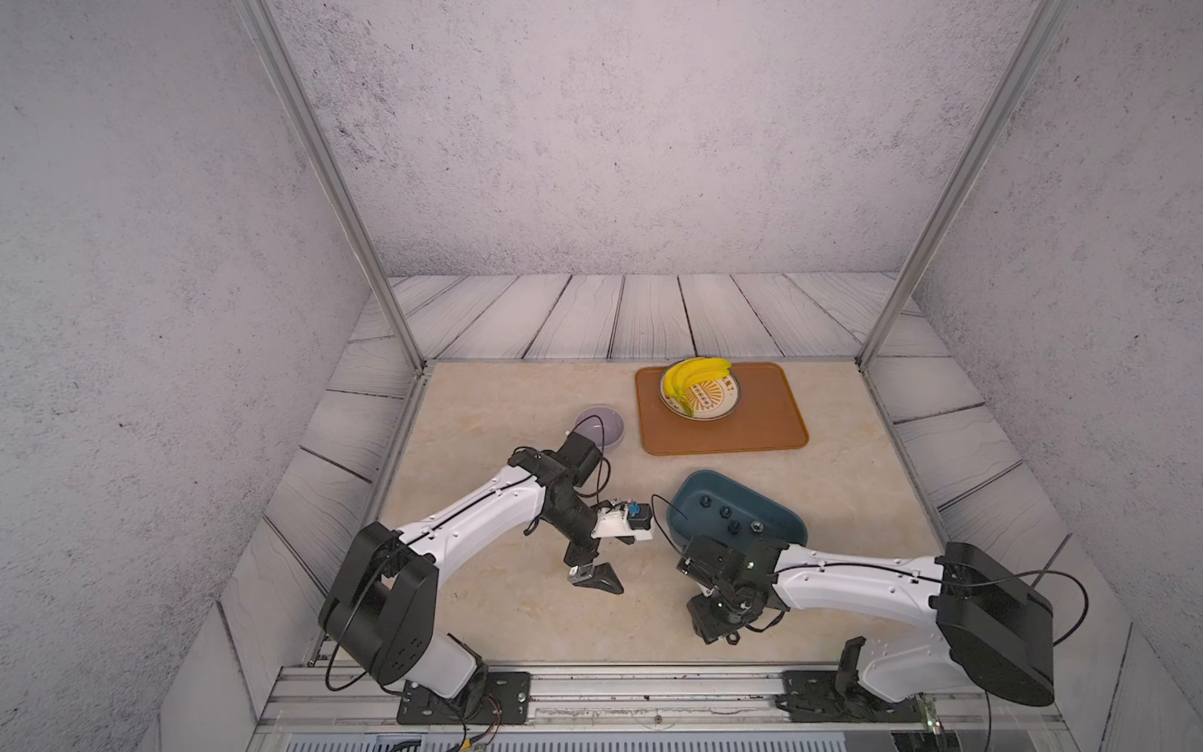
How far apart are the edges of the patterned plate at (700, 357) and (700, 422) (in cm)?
15.9
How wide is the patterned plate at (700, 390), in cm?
20.5
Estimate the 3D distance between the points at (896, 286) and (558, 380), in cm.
82.7
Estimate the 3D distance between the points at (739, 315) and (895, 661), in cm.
79.0
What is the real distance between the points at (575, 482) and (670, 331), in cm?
59.6
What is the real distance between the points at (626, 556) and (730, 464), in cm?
31.2
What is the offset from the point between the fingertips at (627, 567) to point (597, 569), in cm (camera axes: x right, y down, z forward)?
-4.5, -2.5, -8.0
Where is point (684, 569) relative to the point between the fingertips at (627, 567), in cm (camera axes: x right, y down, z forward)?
8.0, -2.7, -8.1
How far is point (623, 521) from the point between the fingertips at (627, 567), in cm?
12.9
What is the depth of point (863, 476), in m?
1.016
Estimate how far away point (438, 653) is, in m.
0.552
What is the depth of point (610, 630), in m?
0.817
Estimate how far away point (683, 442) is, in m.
1.066
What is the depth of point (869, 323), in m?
1.181
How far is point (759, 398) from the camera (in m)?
1.138
